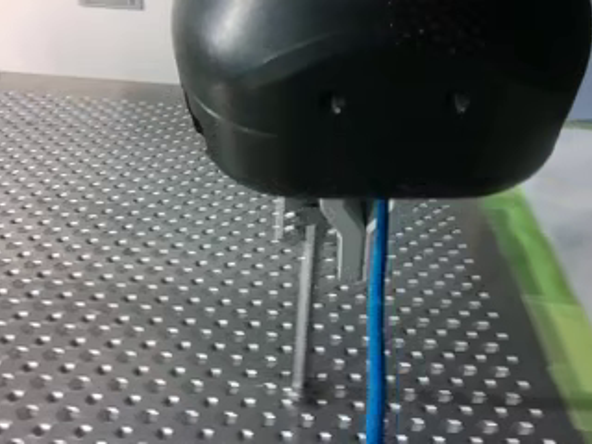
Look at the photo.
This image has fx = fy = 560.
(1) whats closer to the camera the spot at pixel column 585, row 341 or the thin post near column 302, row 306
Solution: thin post near column 302, row 306
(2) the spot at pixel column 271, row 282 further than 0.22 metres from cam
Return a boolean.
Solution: true
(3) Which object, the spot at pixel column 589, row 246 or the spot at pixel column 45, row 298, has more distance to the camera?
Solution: spot at pixel column 589, row 246
